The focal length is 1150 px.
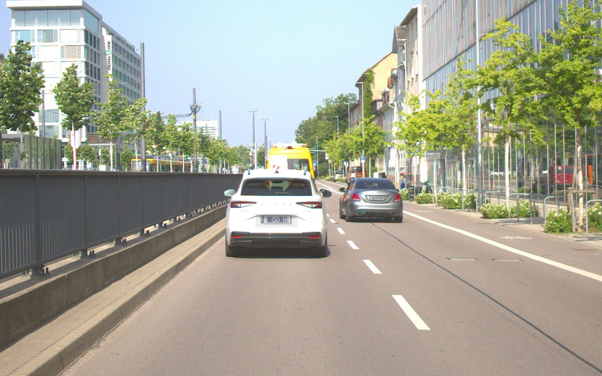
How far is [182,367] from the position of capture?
907 centimetres

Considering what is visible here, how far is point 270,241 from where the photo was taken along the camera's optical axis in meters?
19.5

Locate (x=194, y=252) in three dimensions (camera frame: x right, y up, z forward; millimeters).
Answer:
(-1834, -1097, 19716)

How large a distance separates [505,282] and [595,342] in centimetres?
563

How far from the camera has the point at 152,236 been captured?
18.0m

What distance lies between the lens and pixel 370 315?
41.3ft

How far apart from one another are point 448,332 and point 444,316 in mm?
1235

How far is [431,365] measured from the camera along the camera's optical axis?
9314 mm

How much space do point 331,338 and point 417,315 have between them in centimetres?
200

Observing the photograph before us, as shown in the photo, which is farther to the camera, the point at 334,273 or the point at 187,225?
the point at 187,225

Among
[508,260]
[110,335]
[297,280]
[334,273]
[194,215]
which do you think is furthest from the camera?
[194,215]

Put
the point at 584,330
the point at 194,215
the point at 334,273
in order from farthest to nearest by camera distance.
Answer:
the point at 194,215
the point at 334,273
the point at 584,330

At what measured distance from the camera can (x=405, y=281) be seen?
16268 millimetres

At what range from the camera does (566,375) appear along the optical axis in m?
9.02

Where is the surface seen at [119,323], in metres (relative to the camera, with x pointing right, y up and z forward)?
(-1.73, -1.28, 10.95)

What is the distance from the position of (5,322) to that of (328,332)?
3595 mm

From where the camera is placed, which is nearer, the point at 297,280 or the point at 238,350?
the point at 238,350

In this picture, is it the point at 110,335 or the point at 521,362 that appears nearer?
the point at 521,362

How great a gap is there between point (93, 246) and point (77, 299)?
1.86m

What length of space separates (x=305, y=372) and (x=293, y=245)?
10.7 metres

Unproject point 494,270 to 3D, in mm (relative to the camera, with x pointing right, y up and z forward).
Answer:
(3085, -1307, 18237)

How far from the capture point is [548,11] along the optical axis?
165 ft

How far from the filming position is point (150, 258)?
16456 millimetres
